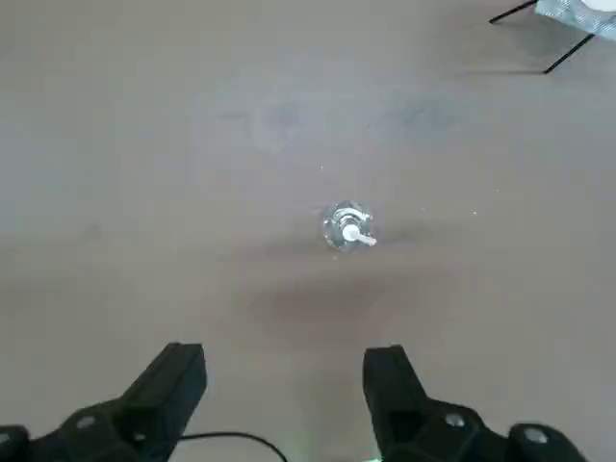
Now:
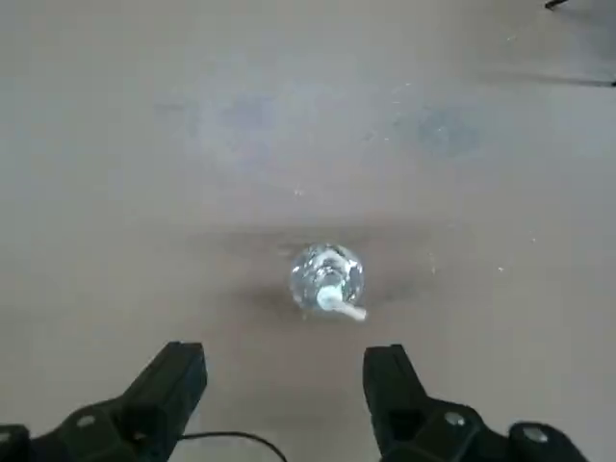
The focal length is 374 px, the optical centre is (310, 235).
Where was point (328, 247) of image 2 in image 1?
[347, 206]
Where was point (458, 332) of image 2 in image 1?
[446, 261]
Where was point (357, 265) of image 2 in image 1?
[369, 216]
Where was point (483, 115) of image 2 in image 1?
[453, 101]
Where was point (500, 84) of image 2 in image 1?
[463, 79]
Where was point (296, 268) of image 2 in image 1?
[325, 219]
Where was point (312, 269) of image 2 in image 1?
[337, 219]
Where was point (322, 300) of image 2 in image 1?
[347, 233]
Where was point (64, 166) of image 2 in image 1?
[163, 159]
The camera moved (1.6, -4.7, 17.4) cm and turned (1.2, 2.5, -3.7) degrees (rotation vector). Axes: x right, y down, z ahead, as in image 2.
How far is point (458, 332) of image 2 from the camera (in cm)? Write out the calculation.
Same point in image 1: (446, 261)
Lens distortion: small
Corrected for the turn = (446, 261) rotated by (-1.2, -2.5, 3.7) degrees = (426, 277)
Parallax in y = 277 - 332 = -55 px
Pixels from centre = 277 - 235 = 42 px
Depth = (focal length * move down - pixels from centre * move ahead) / parallax = (374 * (-4.7) - 42 * 17.4) / (-55) = (-1757.8 - 730.8) / (-55) = -2488.6 / (-55) = 45.2 cm
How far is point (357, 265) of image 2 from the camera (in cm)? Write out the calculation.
Same point in image 1: (369, 216)
Lens distortion: small
Corrected for the turn = (369, 216) rotated by (-1.2, -2.5, 3.7) degrees = (353, 227)
Parallax in y = 227 - 265 = -38 px
Pixels from centre = 227 - 235 = -8 px
Depth = (focal length * move down - pixels from centre * move ahead) / parallax = (374 * (-4.7) - (-8) * 17.4) / (-38) = (-1757.8 - (-139.2)) / (-38) = -1618.6 / (-38) = 42.6 cm
